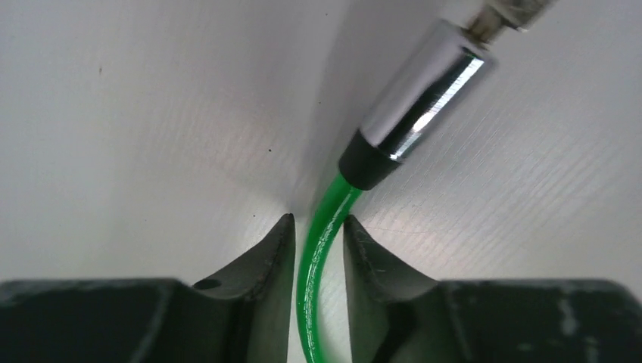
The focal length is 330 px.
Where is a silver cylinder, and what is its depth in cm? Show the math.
Position in the image: (447, 66)
Edges: (372, 145), (470, 40)
Size in the image = sqrt((470 - 372)**2 + (145 - 40)**2) = 144 px
True size ~ 4.2 cm
Distance from the camera = focal length * true size / size in the image = 330 * 4.2 / 144 = 9.6 cm
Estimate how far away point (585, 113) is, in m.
0.118
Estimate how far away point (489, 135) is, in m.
0.125
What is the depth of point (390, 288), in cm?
6.8
